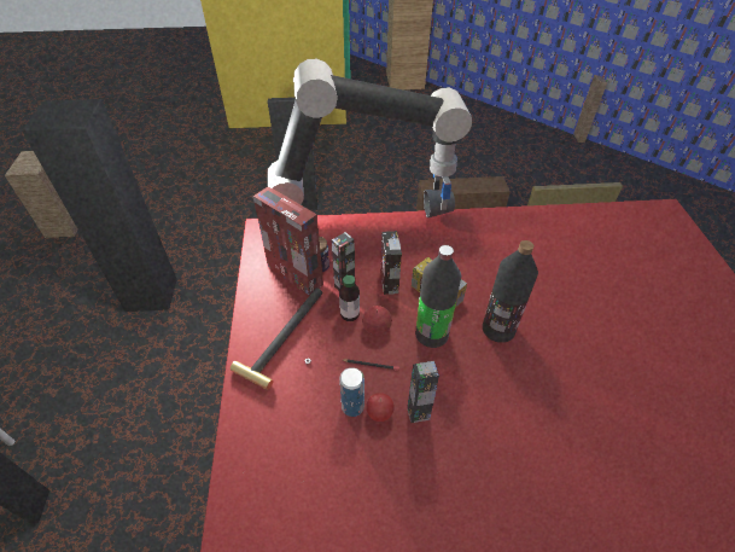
further back: the box at (343, 257) or the cup at (436, 203) ... the cup
larger camera distance the spot at (227, 271) or the can at (353, 391) ... the spot at (227, 271)
the spot at (396, 265) z distance from camera ... 1.3m
the spot at (515, 331) range from camera ... 1.3m
farther target (the spot at (60, 498), the spot at (410, 104)) ... the spot at (60, 498)
